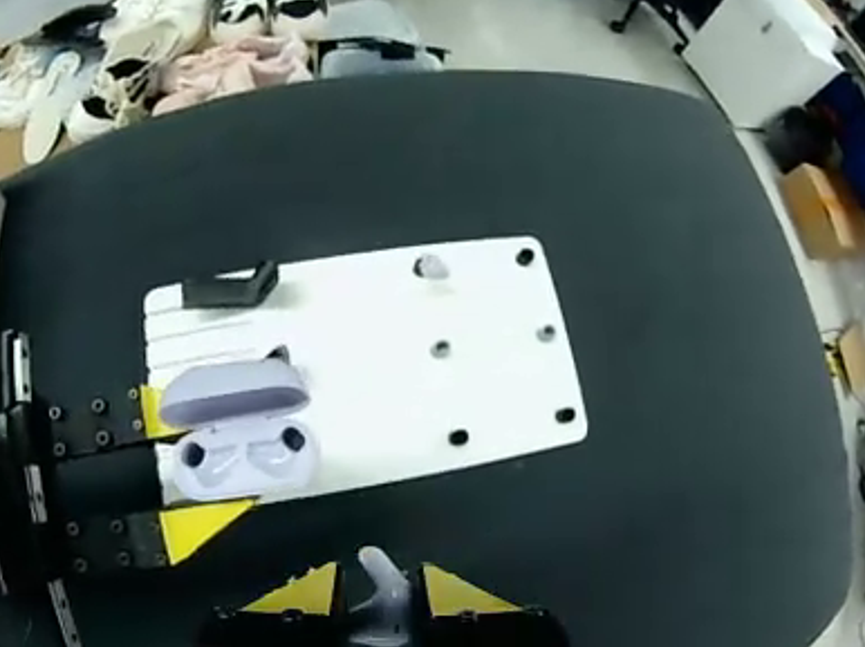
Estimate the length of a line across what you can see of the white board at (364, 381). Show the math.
Physical span ~ 15.6 cm
Edges: (342, 259), (382, 481)
Apparent span = sqrt((382 - 342)**2 + (481 - 259)**2) = 226 px
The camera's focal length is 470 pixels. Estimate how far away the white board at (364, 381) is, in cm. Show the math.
Depth = focal length * physical span / apparent span = 470 * 15.6 / 226 = 32.4 cm
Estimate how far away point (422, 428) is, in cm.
30.9
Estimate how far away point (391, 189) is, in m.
0.347
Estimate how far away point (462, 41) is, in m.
1.340
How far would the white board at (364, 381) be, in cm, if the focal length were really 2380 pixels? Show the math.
Depth = focal length * physical span / apparent span = 2380 * 15.6 / 226 = 164.3 cm
